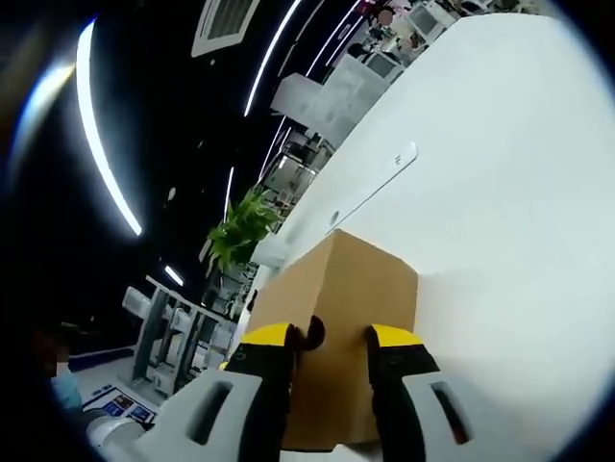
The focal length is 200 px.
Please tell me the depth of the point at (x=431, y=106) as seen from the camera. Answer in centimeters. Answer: approximately 27.1 centimetres
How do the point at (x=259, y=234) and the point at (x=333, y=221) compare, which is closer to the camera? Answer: the point at (x=333, y=221)
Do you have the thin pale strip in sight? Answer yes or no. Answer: yes
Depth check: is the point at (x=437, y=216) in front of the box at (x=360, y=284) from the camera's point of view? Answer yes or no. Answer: no
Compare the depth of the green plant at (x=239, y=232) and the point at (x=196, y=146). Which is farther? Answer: the point at (x=196, y=146)
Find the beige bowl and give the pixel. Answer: I can't spot any beige bowl.
